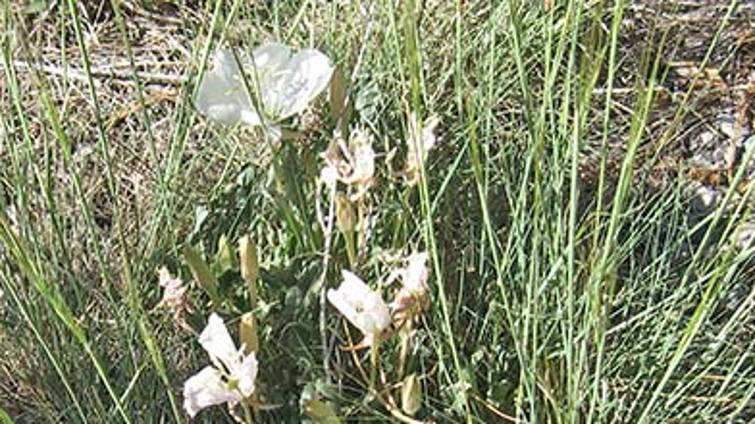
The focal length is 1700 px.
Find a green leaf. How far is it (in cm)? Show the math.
Position in the image: (203, 274)
Opposite edges: (185, 247), (218, 299)
Span in pixels = √((218 - 185)² + (299 - 247)²) = 62 px
Actual span ≈ 3.1 cm
Distance from the camera = focal length × actual span / span in pixels = 1700 × 3.1 / 62 = 85.0 cm
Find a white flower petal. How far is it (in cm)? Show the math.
Position in the image: (299, 83)
Opposite edges: (270, 116), (324, 54)
Span in pixels = √((324 - 270)² + (116 - 54)²) = 82 px
Actual span ≈ 4.2 cm
Distance from the camera = focal length × actual span / span in pixels = 1700 × 4.2 / 82 = 87.1 cm
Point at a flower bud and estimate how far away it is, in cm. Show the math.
Position in the image: (249, 266)
Opposite edges: (245, 236), (255, 305)
Span in pixels = √((255 - 245)² + (305 - 236)²) = 70 px
Actual span ≈ 3.5 cm
Distance from the camera = focal length × actual span / span in pixels = 1700 × 3.5 / 70 = 85.0 cm
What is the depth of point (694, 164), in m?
1.053
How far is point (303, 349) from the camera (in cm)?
87.4
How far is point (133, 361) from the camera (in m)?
0.893
